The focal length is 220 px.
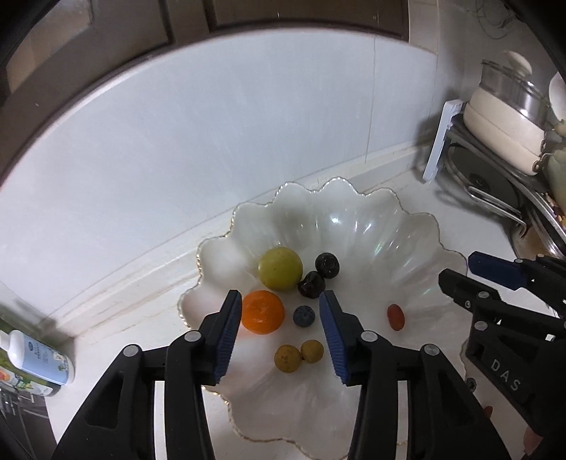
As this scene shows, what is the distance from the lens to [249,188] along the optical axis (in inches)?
9.82

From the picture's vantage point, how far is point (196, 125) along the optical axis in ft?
0.55

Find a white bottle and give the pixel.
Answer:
(39,357)

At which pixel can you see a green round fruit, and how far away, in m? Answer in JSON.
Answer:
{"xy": [280, 269], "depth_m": 0.220}

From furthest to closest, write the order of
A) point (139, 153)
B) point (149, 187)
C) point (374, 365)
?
point (149, 187), point (139, 153), point (374, 365)

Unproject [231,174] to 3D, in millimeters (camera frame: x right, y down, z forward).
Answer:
(-53, -71, 224)

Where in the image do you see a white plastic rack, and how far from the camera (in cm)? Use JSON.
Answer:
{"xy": [440, 142], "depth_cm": 25.2}

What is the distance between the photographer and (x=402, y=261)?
0.23 meters

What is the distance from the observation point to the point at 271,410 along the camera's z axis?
5.65 inches

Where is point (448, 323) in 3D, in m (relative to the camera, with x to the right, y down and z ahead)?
(0.171, 0.085, 0.160)

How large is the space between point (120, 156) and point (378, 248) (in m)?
0.29

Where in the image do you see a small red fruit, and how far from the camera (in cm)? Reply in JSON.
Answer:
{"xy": [395, 317], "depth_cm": 19.6}

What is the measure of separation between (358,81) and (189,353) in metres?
0.30

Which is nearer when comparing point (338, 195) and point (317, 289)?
point (317, 289)

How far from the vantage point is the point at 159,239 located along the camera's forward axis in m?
0.23

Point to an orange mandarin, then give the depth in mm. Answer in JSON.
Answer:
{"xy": [263, 312], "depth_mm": 198}

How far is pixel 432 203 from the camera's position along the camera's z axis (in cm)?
31.3

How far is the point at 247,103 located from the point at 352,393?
0.29 m

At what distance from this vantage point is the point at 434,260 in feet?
0.65

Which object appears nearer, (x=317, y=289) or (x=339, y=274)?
(x=317, y=289)

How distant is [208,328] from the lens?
8.6 centimetres

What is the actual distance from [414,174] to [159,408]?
56.2 centimetres

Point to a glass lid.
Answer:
[512, 86]
